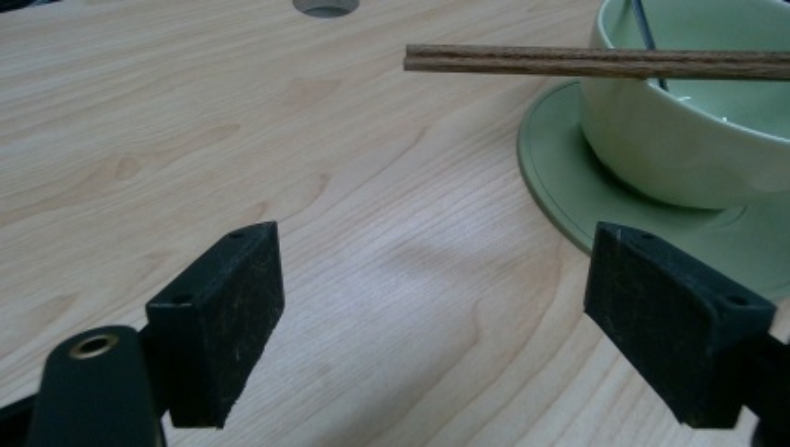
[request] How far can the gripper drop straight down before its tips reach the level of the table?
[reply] 6.1 centimeters.
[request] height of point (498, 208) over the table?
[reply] 0.0 centimeters.
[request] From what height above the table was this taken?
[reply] 15.6 centimeters.
